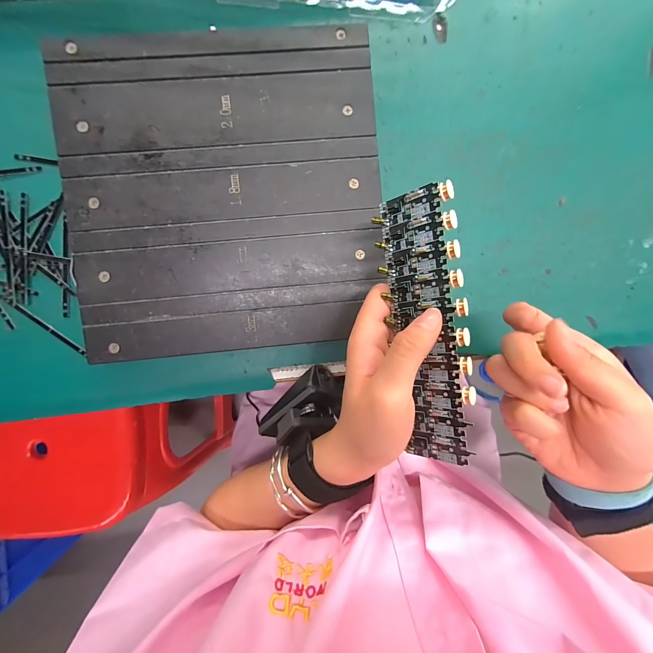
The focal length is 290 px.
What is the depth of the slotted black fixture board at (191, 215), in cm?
21.7
